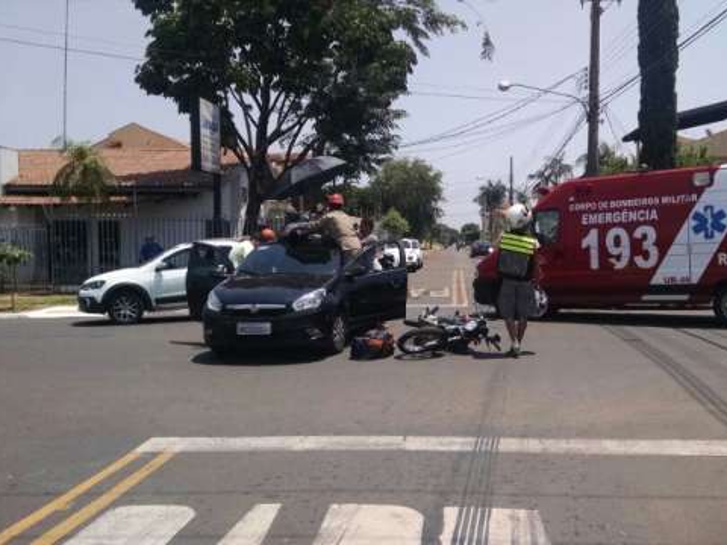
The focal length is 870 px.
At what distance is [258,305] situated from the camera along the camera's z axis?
1054 centimetres

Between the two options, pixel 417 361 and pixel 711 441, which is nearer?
pixel 711 441

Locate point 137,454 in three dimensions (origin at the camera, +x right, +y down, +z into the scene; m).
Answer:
(-1.66, 1.34, 6.52)

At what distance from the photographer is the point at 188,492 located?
5528mm

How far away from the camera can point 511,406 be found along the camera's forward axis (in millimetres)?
7882

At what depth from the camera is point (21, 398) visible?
29.2 feet

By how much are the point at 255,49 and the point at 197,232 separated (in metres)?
5.83

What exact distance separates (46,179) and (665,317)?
21.0 metres

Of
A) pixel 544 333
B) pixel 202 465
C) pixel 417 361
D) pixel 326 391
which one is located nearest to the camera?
pixel 202 465

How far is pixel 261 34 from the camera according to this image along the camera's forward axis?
83.3ft

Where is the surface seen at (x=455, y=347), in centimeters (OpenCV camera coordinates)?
(116, 95, 1107)

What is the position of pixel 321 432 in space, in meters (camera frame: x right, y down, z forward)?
(-0.33, 1.28, 7.05)

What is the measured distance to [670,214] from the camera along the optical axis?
13978 mm

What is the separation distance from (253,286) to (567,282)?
619 centimetres

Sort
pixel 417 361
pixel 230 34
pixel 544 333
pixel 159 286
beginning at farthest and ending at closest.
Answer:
pixel 230 34 > pixel 159 286 > pixel 544 333 > pixel 417 361

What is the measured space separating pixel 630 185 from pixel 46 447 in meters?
10.5

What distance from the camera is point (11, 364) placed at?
11236 mm

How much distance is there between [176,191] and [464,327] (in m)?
17.9

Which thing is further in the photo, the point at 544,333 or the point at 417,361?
the point at 544,333

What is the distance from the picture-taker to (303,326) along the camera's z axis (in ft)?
34.2

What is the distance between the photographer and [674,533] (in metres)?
4.62

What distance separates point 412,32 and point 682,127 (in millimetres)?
10906

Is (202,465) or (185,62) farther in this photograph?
(185,62)
